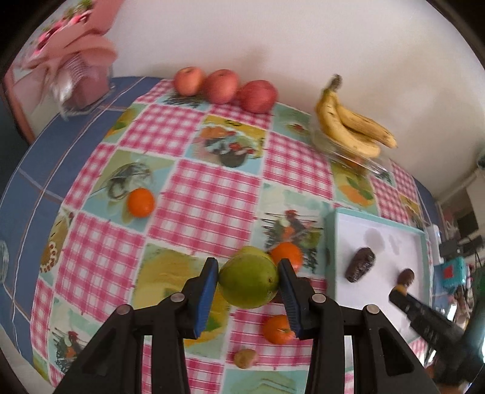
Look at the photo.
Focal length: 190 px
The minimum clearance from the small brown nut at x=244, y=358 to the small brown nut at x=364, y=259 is 15.0 centimeters.
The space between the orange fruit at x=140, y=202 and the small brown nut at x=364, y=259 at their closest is 25.5 centimeters.
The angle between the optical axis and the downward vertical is 31 degrees.
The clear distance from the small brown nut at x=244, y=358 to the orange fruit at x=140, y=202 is 18.0 centimeters.
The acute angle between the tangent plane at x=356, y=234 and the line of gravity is 89 degrees.
